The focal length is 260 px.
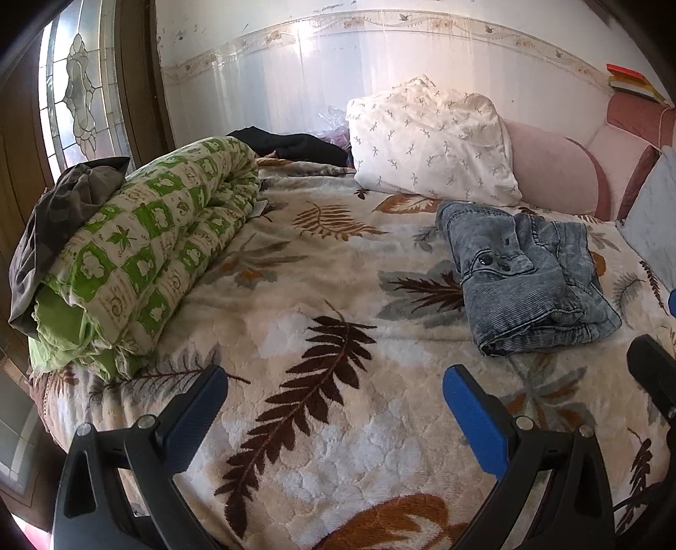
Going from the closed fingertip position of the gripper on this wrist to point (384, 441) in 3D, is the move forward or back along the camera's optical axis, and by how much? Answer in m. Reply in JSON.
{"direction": "forward", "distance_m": 0.024}

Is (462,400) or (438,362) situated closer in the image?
(462,400)

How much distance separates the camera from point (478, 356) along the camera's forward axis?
201mm

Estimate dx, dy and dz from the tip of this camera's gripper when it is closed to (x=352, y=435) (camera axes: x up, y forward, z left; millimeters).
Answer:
(-66, 30, -13)

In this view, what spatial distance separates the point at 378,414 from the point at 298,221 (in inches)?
13.40

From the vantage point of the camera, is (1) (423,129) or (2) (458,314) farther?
(1) (423,129)

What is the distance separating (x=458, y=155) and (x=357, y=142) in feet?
0.720

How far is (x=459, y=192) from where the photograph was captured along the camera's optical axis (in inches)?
18.23

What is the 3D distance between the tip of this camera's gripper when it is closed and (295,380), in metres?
0.078

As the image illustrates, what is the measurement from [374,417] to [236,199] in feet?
1.279

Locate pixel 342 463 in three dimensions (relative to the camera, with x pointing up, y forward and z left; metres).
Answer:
(-0.115, 0.145, -0.006)

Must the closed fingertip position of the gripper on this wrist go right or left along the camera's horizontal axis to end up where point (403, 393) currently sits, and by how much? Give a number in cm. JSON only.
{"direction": "right", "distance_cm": 5.4}

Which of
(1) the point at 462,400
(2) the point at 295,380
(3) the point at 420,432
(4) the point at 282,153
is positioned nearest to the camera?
(1) the point at 462,400

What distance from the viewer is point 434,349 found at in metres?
0.212

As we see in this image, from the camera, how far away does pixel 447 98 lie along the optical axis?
45.0cm

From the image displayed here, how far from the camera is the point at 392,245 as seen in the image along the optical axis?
349mm

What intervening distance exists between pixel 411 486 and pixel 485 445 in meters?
0.098

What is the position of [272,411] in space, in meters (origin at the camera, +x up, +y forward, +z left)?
(-0.089, 0.175, 0.045)

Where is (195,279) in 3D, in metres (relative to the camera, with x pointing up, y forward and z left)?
(0.015, 0.293, 0.172)

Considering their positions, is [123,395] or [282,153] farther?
[282,153]

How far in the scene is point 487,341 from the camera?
0.171 metres

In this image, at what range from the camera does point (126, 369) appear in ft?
0.593

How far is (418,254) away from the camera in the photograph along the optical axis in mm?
334

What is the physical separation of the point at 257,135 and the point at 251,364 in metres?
0.702

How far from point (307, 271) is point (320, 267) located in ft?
0.057

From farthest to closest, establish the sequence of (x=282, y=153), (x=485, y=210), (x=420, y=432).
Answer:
1. (x=282, y=153)
2. (x=485, y=210)
3. (x=420, y=432)

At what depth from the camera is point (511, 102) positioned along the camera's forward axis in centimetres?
54.4
